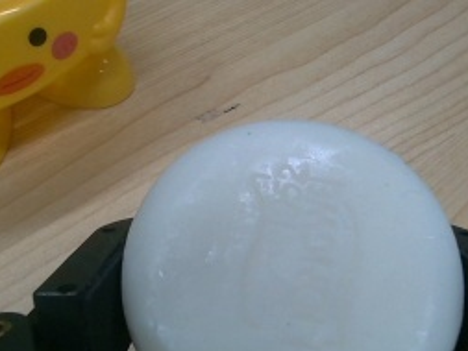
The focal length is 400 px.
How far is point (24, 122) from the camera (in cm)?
16.5
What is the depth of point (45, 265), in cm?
13.6
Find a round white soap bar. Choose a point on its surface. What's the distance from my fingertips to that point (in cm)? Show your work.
Where the fingertips would meet: at (274, 248), depth ≈ 11.4 cm
Round white soap bar: at (293, 289), depth ≈ 6.9 cm
Forward = object depth - fingertip depth = 6.9 - 11.4 = -4.5 cm
Right of the fingertips ≈ -0.1 cm
Down from the fingertips ≈ 0.4 cm
Straight-line distance = sqrt(forward^2 + right^2 + down^2) = sqrt((-4.5)^2 + (-0.1)^2 + 0.4^2) = 4.5 cm
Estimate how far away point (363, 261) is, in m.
0.07
